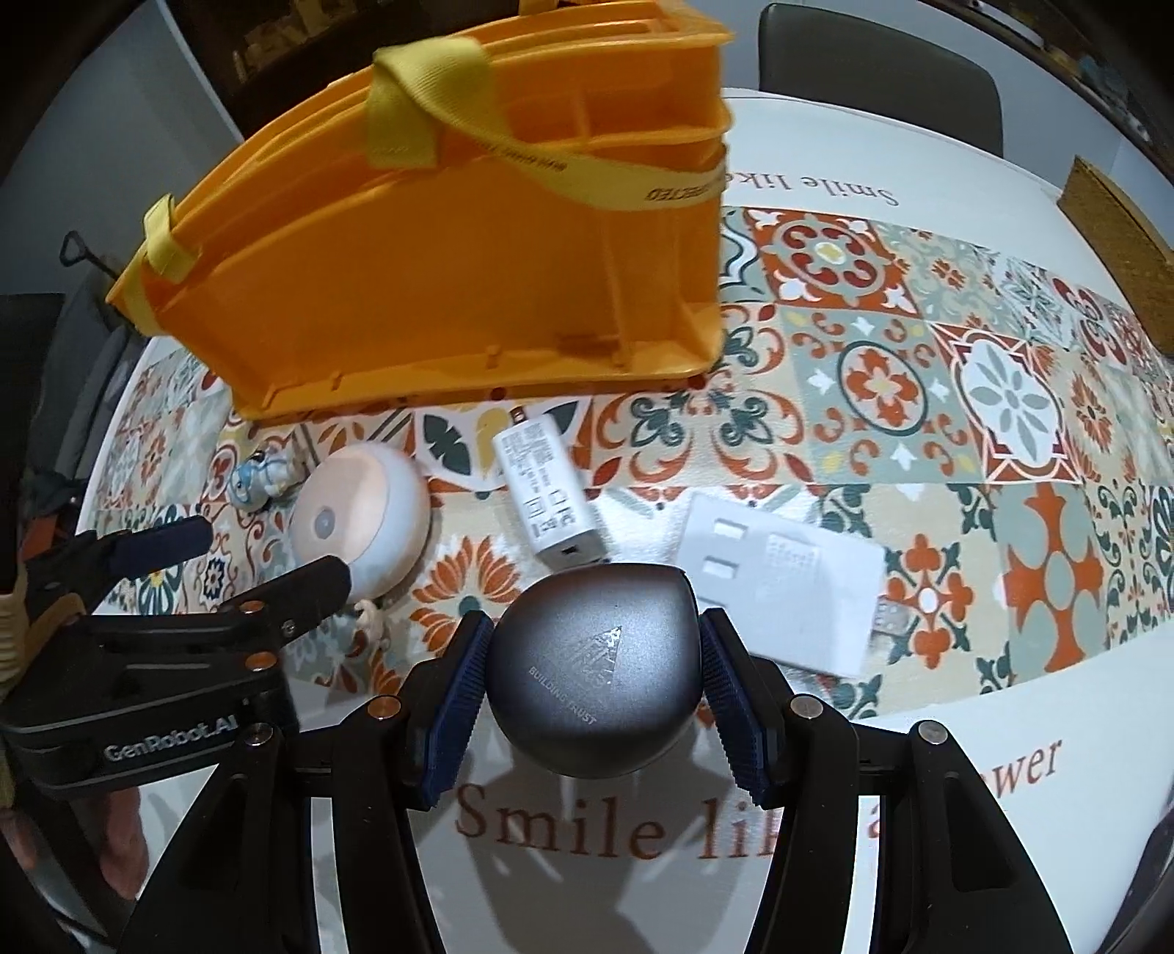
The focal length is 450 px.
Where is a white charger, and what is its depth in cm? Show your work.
Position in the image: (547, 500)
Endpoints: (516, 510), (580, 483)
Span in pixels = √((580 − 516)² + (510 − 483)²) = 69 px
Actual span ≈ 2.2 cm
Depth = focal length × actual span ÷ span in pixels = 450 × 2.2 ÷ 69 = 14.3 cm
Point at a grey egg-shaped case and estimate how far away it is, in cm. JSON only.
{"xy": [593, 668], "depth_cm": 9.5}
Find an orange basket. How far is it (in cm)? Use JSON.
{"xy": [456, 294], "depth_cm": 15.8}
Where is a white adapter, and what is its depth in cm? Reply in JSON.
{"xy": [786, 580], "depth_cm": 14.0}
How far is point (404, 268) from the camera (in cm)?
13.9
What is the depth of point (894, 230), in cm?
21.8
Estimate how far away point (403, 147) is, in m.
0.079
